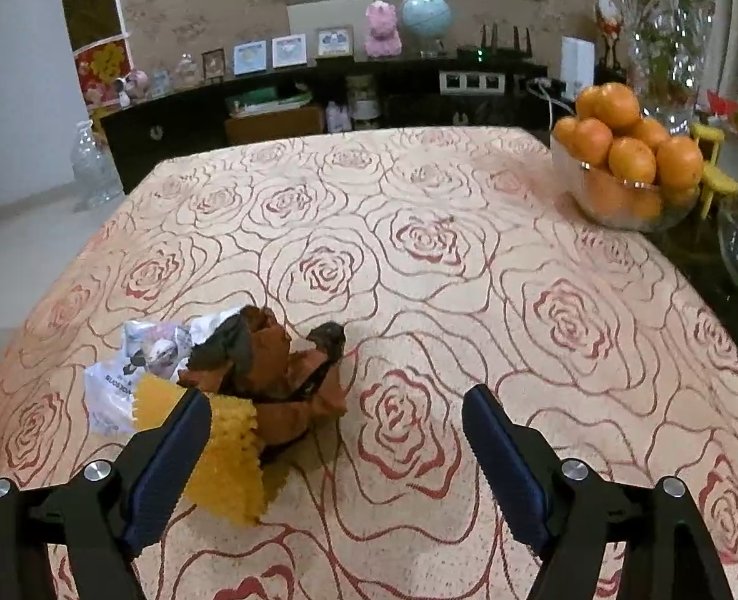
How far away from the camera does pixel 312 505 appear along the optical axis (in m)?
0.17

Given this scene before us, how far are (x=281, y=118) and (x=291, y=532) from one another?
1370mm

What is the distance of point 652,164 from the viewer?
10.16 inches

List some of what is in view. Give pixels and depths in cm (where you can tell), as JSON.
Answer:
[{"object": "yellow foam net", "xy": [227, 457]}, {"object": "crumpled brown paper", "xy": [277, 377], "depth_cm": 18.0}, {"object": "rose-patterned tablecloth", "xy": [402, 259], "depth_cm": 31.5}, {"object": "flower vase", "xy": [665, 39]}, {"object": "crumpled white plastic wrapper", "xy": [133, 370]}]

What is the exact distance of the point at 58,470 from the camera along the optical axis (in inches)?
6.53

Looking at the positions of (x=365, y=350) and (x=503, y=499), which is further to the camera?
(x=365, y=350)

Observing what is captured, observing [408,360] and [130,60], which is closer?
[408,360]

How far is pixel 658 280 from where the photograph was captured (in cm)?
27.3

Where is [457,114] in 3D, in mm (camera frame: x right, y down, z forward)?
(307, -620, 1174)

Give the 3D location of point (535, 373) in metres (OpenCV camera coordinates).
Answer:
(0.102, 0.045, 0.218)

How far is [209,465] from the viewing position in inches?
5.57

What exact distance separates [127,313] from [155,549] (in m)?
0.20

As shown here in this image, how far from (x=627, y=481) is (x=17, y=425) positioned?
0.40m

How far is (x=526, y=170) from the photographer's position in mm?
449

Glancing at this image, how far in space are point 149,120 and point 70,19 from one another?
0.96 m

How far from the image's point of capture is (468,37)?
4.523 feet

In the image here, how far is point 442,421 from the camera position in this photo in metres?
0.20
